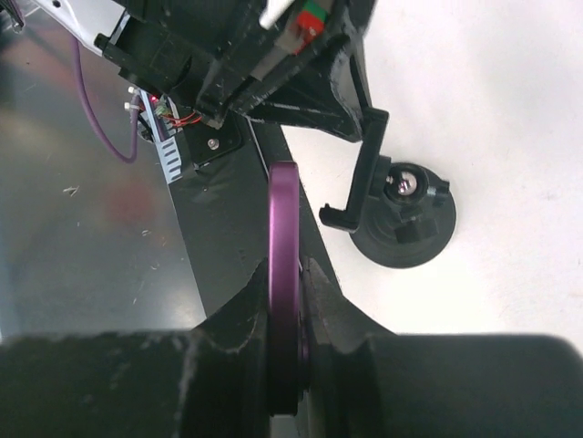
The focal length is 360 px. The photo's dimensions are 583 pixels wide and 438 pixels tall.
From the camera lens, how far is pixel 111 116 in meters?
0.493

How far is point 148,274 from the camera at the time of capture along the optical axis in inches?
17.93

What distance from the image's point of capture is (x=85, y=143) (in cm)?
50.1

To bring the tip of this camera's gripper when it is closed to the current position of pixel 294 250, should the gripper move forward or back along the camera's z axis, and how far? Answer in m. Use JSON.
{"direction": "back", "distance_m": 0.052}

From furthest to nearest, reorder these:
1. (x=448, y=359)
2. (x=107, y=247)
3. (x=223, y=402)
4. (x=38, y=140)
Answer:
(x=38, y=140)
(x=107, y=247)
(x=223, y=402)
(x=448, y=359)

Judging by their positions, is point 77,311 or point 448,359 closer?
point 448,359

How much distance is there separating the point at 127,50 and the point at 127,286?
0.940 ft

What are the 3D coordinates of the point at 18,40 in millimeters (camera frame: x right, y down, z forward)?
(-430, -287, 553)

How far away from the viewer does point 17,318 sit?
1.681 ft

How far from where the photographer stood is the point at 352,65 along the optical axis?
0.585 feet

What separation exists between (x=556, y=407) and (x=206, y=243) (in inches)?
16.71

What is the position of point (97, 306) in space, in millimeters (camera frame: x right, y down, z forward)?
(-264, 111, 475)

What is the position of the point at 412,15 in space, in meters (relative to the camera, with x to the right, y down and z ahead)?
(0.134, -0.232, 0.394)

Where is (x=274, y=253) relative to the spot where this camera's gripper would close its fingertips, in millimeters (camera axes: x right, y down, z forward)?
(-4, -10, -52)

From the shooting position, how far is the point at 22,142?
535 millimetres

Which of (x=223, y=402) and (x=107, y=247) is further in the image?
(x=107, y=247)

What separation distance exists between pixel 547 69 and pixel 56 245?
63.7 cm

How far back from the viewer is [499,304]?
1.146 feet

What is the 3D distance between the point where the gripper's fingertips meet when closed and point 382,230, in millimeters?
244

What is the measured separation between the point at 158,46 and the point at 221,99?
0.216 metres

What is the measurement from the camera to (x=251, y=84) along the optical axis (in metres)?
0.156

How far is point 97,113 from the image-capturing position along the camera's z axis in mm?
500

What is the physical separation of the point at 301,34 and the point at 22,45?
0.649 m

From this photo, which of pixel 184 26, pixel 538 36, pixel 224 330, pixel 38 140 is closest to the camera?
pixel 224 330

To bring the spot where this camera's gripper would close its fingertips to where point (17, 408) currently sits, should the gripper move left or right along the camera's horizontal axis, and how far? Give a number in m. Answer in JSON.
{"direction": "left", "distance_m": 0.022}

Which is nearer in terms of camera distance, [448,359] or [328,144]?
[448,359]

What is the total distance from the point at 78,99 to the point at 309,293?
1.805ft
